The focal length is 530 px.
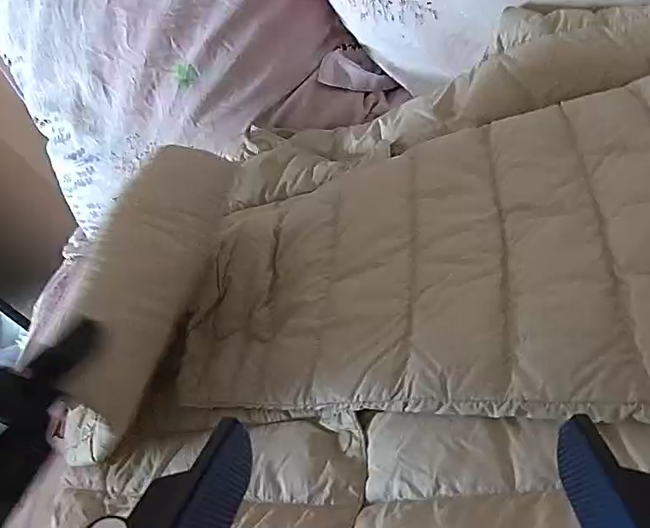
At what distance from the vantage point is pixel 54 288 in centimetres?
62.8

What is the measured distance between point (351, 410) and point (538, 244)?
0.110m

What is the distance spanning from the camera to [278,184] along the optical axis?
0.378 m

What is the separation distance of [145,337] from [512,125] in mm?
224

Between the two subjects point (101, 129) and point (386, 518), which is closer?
point (386, 518)

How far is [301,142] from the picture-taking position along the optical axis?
15.47 inches

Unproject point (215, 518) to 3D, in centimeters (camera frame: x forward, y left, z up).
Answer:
(9.1, 2.2, -4.8)

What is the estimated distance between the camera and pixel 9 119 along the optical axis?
68.4cm

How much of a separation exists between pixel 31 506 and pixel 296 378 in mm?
316

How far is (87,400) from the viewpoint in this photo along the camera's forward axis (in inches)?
8.05

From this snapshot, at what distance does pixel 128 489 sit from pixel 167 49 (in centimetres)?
33.7

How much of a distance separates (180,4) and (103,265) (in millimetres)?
261

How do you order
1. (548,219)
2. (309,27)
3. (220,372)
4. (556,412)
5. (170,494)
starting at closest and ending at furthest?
(170,494), (556,412), (548,219), (220,372), (309,27)

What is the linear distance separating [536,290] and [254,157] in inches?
9.71

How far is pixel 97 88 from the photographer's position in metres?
0.450

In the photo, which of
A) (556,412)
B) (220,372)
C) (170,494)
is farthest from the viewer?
(220,372)

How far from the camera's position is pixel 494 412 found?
0.182 metres

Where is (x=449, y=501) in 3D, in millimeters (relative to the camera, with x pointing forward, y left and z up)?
(170, -42, -84)

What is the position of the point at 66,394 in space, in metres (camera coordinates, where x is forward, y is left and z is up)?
(0.200, 0.112, -0.053)

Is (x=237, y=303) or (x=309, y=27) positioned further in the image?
(x=309, y=27)

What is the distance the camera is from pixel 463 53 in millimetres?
332

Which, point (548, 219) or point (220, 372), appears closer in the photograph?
point (548, 219)

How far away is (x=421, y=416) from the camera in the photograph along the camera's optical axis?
19.9 centimetres
